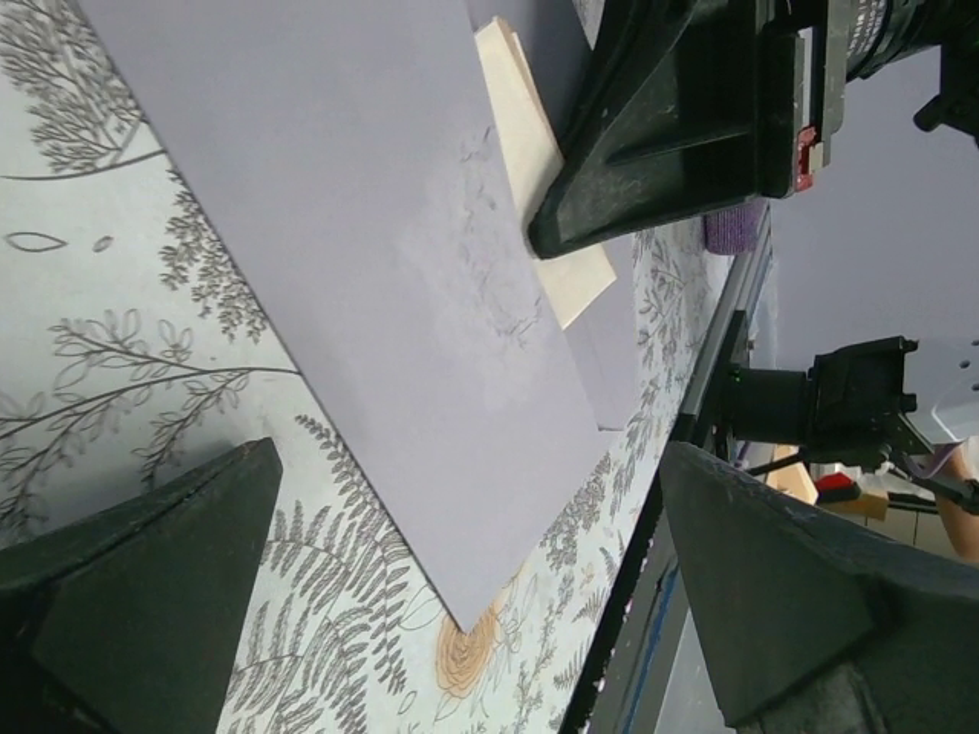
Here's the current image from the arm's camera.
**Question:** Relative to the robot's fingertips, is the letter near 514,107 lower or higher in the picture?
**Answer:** higher

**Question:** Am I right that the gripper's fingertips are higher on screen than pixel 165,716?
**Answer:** yes

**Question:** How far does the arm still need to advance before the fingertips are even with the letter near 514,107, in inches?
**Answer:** 4.0

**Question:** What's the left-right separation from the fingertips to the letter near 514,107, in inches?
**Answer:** 0.5 right

